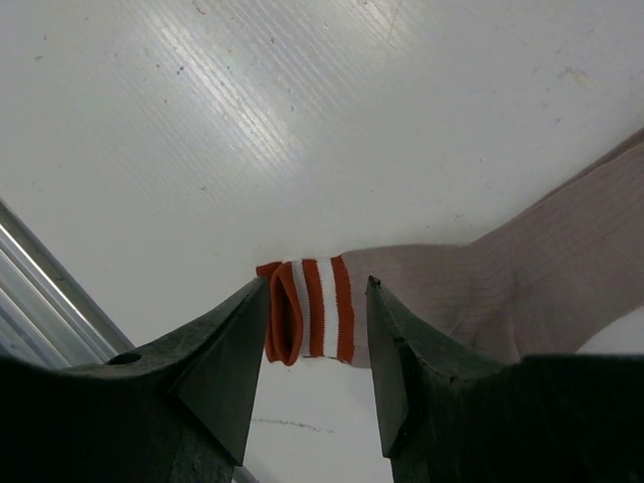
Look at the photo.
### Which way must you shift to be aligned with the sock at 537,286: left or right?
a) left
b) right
b) right

